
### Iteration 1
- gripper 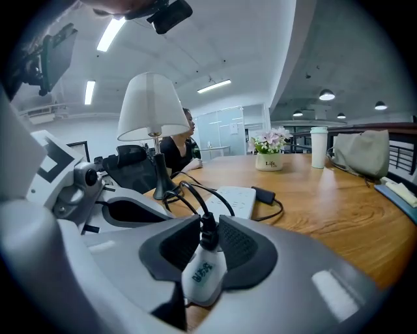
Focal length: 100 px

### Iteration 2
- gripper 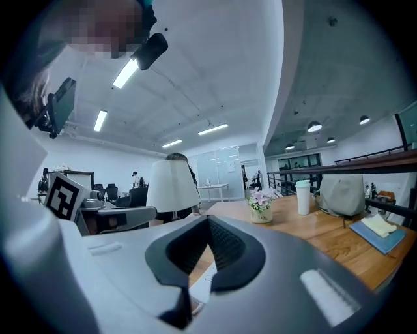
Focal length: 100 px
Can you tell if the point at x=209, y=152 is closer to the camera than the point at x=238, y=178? No.
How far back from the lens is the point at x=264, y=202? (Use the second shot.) 43cm.
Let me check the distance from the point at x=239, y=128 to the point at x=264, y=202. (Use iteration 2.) 436cm.
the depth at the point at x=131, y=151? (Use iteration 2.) 429cm.
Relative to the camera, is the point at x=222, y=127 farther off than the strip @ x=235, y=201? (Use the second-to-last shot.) Yes.
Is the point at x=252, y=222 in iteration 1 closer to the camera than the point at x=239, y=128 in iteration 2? Yes.
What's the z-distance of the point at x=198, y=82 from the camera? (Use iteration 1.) 322cm.
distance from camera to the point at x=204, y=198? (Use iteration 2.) 407cm.
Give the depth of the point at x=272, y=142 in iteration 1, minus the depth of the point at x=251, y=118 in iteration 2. -363cm.
